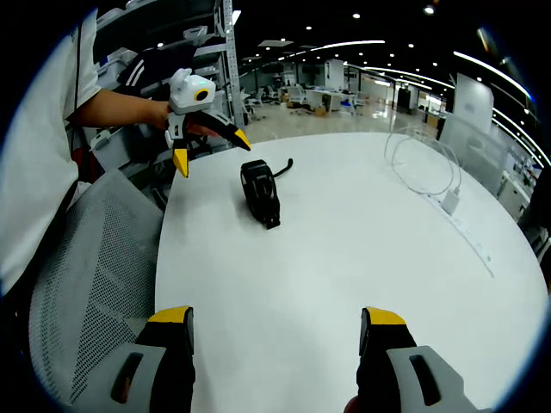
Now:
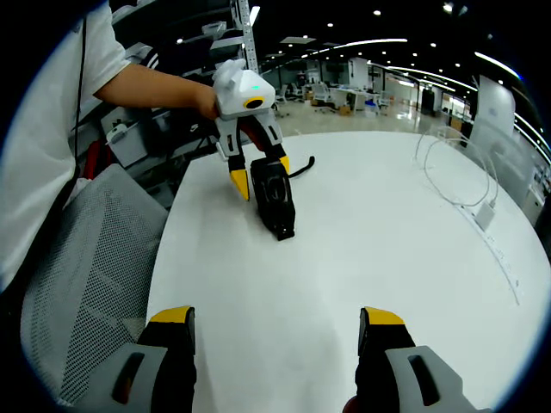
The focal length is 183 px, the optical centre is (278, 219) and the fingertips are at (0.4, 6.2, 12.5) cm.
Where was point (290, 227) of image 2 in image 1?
[277, 218]
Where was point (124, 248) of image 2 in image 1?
[126, 247]
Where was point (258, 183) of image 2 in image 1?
[249, 182]
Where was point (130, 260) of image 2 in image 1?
[132, 259]
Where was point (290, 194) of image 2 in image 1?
[275, 190]
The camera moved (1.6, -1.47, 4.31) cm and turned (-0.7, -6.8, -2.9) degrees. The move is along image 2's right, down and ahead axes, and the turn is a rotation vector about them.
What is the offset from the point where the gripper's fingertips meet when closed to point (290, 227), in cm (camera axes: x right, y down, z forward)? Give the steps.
Match in image 1: (277, 218)
Lens distortion: small
With the camera's turn undone = (277, 218) rotated by (0.7, 6.8, 2.9) degrees = (299, 216)
Disparity in y = 216 - 227 = -11 px
Pixels from centre = 216 - 219 = -3 px
Depth = (focal length · move down - pixels from centre · move ahead) / disparity = (183 · (-1.47) - (-3) · 4.31) / (-11) = (-269.01 - (-12.93)) / (-11) = -256.08 / (-11) = 23.3 cm
Right of the camera = (x - centre x) · depth / focal length = (290 - 278) · 23.3 / 183 = 1.5 cm
Down from the camera = (y - centre y) · depth / focal length = (227 - 219) · 23.3 / 183 = 1.0 cm
From the fingertips = (right, down, depth) - fingertips = (1.5, 1.0, 23.3) - (0.4, 6.2, 12.5) = (1.1, -5.2, 10.8) cm
Is that point where the fingertips would close? no
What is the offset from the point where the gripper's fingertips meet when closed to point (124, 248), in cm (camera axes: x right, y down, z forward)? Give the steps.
Match in image 1: (126, 247)
Lens distortion: too large to triangulate
Depth ≈ 20.6 cm
Right of the camera ≈ -23.9 cm
Down from the camera ≈ 4.5 cm
From the fingertips = (right, down, depth) - fingertips = (-23.9, 4.5, 20.6) - (0.4, 6.2, 12.5) = (-24.3, -1.7, 8.1) cm
Is that point where the fingertips would close? no
